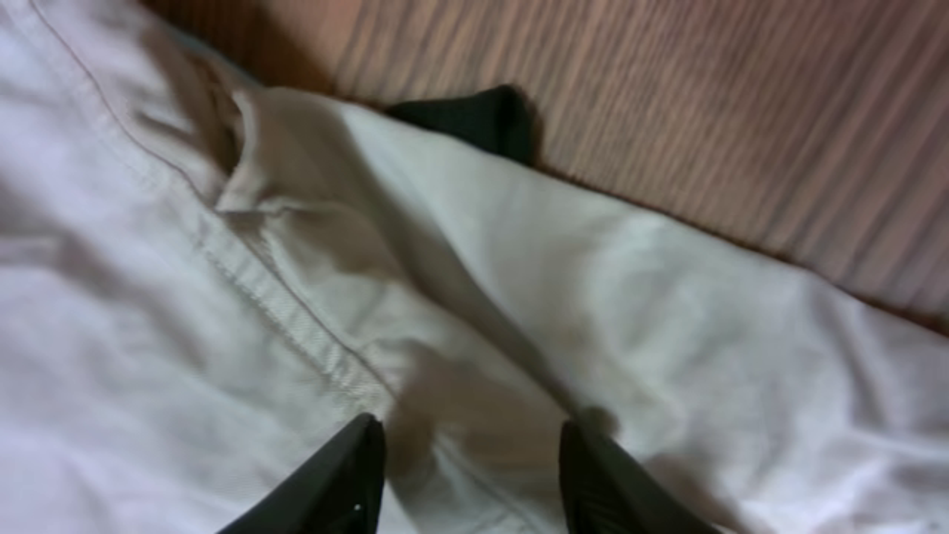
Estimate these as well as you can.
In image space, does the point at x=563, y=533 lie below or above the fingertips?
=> below
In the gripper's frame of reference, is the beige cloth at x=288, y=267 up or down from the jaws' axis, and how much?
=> up by 2.8 cm
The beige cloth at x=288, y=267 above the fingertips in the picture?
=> yes
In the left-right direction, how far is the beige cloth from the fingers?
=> left by 3.8 cm
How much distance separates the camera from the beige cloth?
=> 10.2 cm
